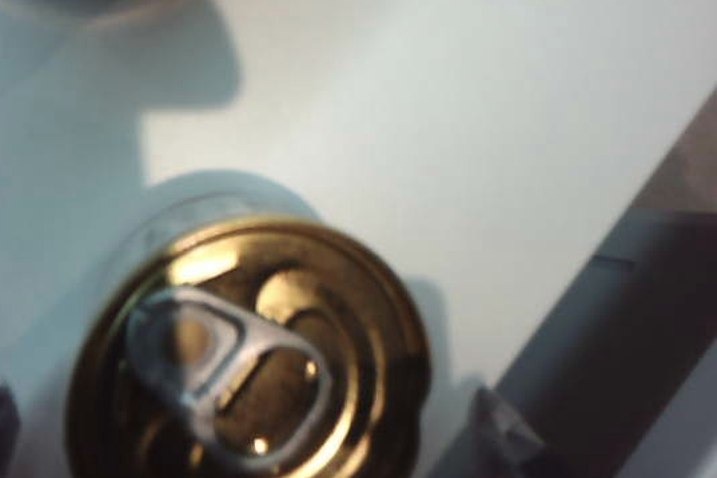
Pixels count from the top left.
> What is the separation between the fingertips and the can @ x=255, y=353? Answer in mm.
15 mm
